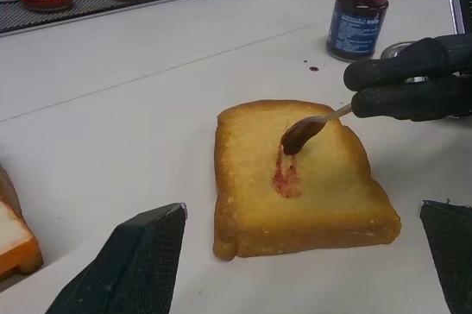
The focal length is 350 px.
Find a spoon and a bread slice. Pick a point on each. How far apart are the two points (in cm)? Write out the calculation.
Spoon: pixel (317, 124), depth: about 22.8 cm
Bread slice: pixel (303, 182), depth: about 22.6 cm
Offset in the image plane: about 4.0 cm
Depth offset = 22.8 - 22.6 = 0.2 cm
Total distance = sqrt(offset in the image plane^2 + depth offset^2) = sqrt(4.0^2 + 0.2^2) = 4.0 cm
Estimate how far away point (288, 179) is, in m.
0.227
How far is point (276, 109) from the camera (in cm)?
28.1
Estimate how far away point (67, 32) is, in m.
0.360
